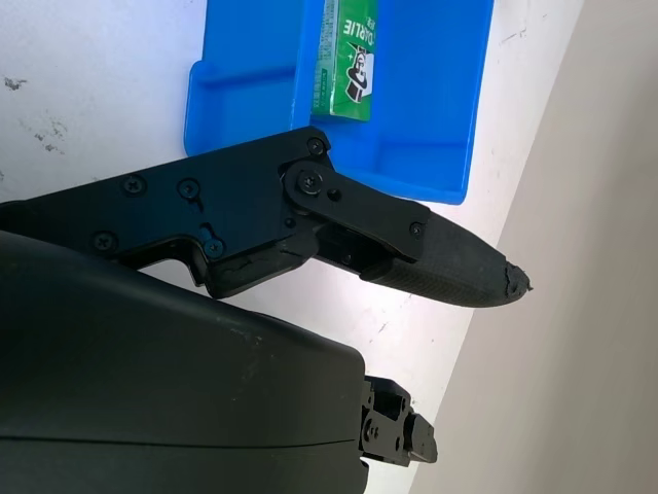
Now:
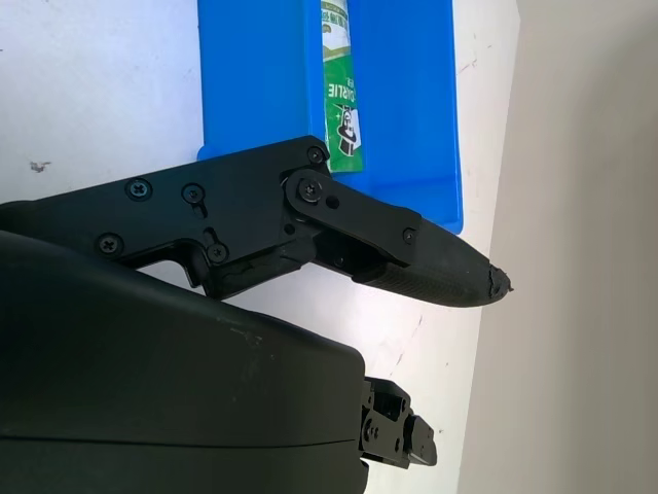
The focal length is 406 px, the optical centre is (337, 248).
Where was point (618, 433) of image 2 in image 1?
[591, 424]
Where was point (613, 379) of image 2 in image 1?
[599, 373]
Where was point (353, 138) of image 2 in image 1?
[363, 84]
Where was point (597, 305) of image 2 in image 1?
[601, 298]
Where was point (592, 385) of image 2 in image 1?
[577, 375]
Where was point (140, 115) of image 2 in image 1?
[132, 26]
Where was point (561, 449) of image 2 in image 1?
[533, 429]
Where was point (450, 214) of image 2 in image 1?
[454, 184]
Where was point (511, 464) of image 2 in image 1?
[481, 434]
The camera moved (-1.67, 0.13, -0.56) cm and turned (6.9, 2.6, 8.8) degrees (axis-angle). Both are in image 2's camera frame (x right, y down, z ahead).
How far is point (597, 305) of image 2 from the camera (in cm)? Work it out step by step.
In image 1: (601, 298)
Lens distortion: small
Without the rotation = (601, 298) rotated by (-6.9, -2.6, -8.8) degrees = (588, 307)
Disparity in x = 588 - 597 = -9 px, too small to triangulate
Depth ≈ 53.4 cm
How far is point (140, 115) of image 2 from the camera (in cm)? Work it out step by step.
In image 1: (132, 26)
Lens distortion: small
Without the rotation = (132, 26) rotated by (-6.9, -2.6, -8.8) degrees = (92, 115)
Disparity in x = 92 - 140 = -48 px
Pixels from centre = 92 - 337 = -245 px
Depth = (focal length * move right - pixels from centre * move ahead) / disparity = (406 * (-1.67) - (-245) * (-0.56)) / (-48) = (-678.02 - 137.2) / (-48) = -815.22 / (-48) = 17.0 cm
